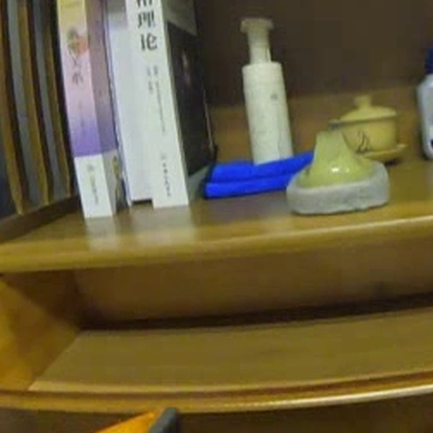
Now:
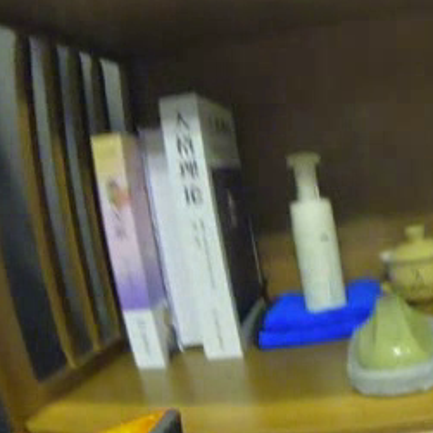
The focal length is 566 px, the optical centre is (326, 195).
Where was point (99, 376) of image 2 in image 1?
[46, 226]
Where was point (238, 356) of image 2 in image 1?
[185, 204]
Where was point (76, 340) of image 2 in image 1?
[27, 192]
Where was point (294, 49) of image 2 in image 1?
out of view
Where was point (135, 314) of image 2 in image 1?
[85, 160]
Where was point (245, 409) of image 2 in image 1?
[186, 233]
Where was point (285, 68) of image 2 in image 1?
out of view
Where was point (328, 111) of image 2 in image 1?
out of view
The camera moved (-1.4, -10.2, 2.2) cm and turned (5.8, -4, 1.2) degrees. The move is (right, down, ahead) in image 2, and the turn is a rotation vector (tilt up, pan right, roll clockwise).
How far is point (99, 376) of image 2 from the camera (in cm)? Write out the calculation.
In image 1: (46, 226)
Lens distortion: too large to triangulate
Depth by eye ≈ 45.0 cm
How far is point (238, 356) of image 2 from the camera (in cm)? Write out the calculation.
In image 1: (185, 204)
Lens distortion: too large to triangulate
Depth by eye ≈ 48.4 cm
